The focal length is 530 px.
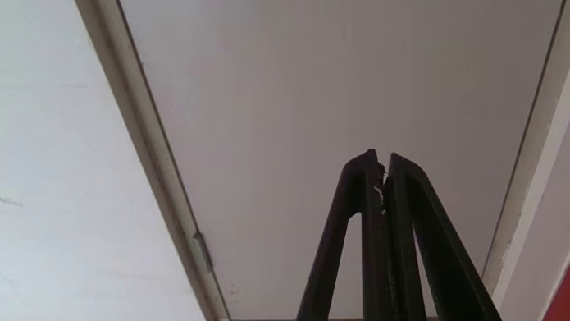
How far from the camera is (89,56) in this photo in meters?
0.630

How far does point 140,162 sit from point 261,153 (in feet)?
0.534

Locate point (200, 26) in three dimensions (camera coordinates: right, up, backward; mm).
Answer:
(-94, 152, -627)

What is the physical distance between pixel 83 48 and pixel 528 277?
764mm

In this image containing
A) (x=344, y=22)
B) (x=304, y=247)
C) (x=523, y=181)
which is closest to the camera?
(x=344, y=22)

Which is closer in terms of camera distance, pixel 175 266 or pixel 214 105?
pixel 214 105

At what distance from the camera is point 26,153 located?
0.745 meters

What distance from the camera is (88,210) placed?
823 mm

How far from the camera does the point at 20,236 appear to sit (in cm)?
88.0

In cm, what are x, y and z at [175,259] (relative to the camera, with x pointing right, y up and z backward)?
(-18.0, -16.5, -90.0)

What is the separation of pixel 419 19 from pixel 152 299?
27.35 inches

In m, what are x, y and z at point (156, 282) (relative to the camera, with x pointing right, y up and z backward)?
(-0.224, -0.215, -0.952)

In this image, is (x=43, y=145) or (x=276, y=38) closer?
(x=276, y=38)

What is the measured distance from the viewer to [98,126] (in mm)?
703

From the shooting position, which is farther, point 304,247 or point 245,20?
point 304,247

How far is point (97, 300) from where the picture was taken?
3.290 feet

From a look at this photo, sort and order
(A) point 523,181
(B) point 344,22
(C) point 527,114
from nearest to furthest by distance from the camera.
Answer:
(B) point 344,22 < (C) point 527,114 < (A) point 523,181

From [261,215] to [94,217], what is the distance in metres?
0.251

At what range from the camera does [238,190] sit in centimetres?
81.5

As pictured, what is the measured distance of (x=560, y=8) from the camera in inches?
22.82

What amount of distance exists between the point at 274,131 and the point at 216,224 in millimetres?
227

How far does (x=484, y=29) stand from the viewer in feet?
1.971

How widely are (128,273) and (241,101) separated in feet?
1.376
